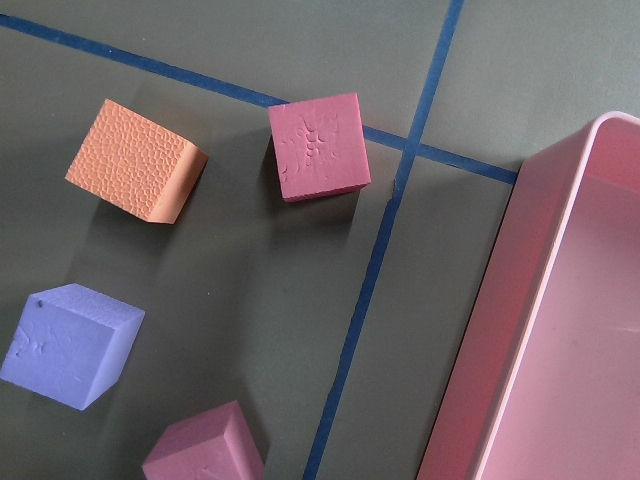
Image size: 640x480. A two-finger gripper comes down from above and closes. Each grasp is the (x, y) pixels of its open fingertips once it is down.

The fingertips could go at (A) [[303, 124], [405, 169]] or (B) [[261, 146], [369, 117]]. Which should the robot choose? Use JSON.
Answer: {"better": "B", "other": "finger_hits_object"}

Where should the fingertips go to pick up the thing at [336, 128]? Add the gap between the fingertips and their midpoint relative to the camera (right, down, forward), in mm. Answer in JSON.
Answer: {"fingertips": [[263, 162], [374, 143]], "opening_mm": 81, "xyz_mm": [-2, -62, 334]}

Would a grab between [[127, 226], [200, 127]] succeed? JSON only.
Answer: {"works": true}

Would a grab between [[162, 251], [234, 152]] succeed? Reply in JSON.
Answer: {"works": false, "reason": "slips"}

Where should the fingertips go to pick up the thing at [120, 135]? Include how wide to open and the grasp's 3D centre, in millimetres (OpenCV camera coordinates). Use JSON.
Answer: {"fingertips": [[115, 212], [172, 119]], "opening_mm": 77, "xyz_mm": [-126, -52, 328]}

